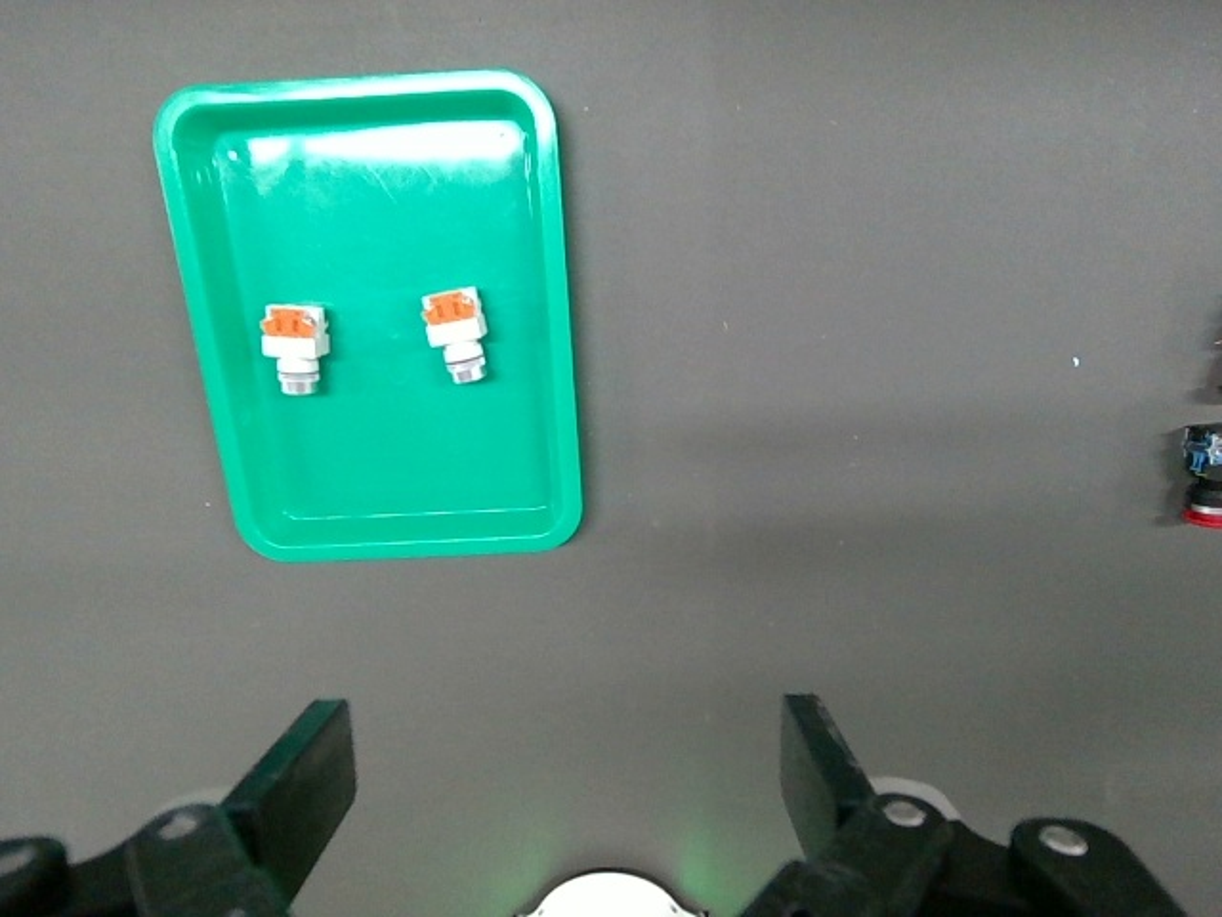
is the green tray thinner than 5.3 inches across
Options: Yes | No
No
